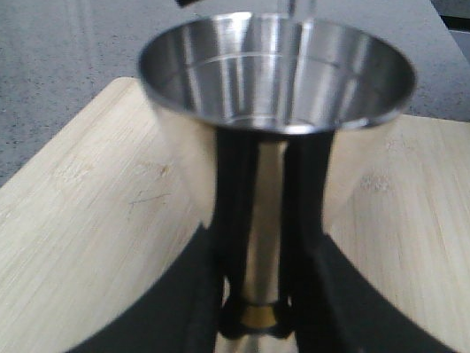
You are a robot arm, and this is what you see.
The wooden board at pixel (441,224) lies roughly 5.5 inches from the fingertips.
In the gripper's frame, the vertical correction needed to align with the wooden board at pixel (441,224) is 2.1 inches down.
